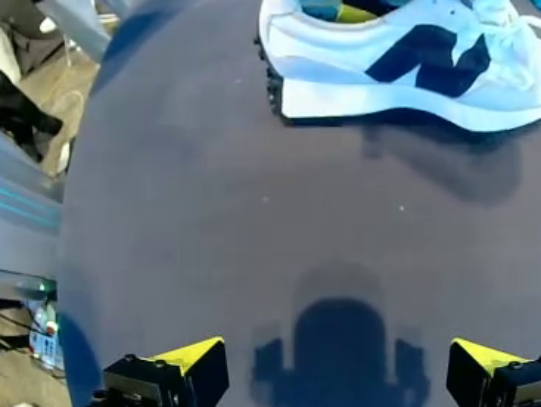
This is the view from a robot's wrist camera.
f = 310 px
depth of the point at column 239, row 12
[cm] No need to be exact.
~34 centimeters
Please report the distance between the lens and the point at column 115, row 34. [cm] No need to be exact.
~40 centimeters
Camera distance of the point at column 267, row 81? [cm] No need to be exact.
~29 centimeters
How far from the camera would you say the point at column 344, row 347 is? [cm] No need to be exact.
~21 centimeters
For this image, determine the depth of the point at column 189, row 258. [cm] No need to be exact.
~25 centimeters
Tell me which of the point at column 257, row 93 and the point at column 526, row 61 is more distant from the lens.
The point at column 257, row 93
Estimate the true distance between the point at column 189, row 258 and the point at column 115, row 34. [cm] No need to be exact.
~39 centimeters
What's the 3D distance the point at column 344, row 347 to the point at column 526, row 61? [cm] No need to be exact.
~27 centimeters
